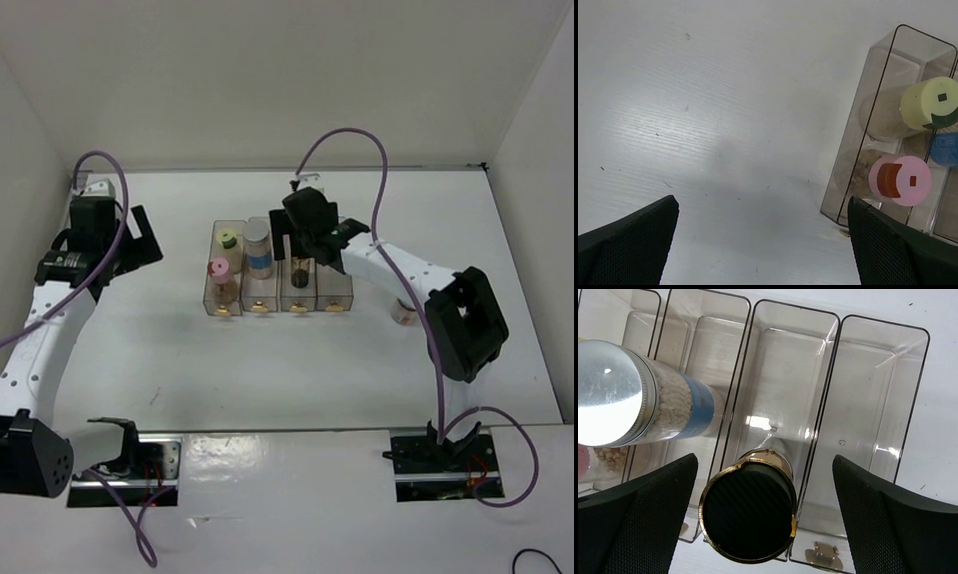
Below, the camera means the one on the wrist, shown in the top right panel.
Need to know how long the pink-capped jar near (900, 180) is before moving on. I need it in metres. 0.076m.
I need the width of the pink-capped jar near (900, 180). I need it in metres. 0.043m.
